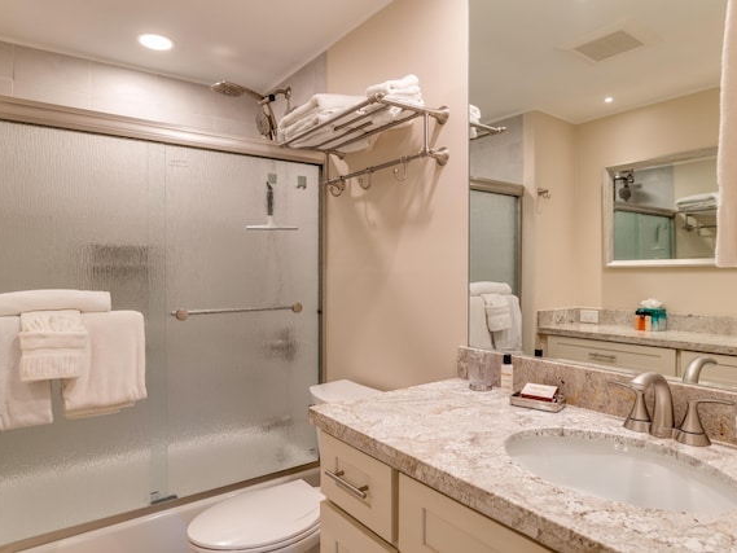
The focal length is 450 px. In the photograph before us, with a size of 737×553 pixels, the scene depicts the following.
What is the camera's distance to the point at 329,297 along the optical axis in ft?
7.37

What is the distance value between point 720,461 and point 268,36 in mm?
2283

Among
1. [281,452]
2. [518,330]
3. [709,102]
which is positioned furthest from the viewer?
[281,452]

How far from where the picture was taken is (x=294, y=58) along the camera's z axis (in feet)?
7.83

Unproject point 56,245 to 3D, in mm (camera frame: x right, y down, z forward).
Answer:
(-1153, -115, 1658)

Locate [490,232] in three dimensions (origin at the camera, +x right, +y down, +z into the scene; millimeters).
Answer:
(402, -145, 1488)

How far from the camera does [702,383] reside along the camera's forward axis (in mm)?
986

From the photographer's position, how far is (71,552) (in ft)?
5.26

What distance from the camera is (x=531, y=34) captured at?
4.39 feet

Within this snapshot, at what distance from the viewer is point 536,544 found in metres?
0.66

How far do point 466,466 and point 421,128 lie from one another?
1.24 m

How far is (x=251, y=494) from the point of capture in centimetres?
164

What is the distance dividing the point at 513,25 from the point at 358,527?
1.45m

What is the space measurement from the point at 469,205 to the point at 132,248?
132cm

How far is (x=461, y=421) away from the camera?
3.45 ft

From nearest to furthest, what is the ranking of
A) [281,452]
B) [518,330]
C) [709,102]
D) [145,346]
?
1. [709,102]
2. [518,330]
3. [145,346]
4. [281,452]

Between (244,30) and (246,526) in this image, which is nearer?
(246,526)

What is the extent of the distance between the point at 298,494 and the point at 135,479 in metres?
0.70

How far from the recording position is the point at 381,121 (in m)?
1.58

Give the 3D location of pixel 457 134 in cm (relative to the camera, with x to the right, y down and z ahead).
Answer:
(30, -48, 153)

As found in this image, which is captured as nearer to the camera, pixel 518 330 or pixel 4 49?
pixel 518 330

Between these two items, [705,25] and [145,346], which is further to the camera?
[145,346]

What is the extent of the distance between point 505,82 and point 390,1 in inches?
28.4
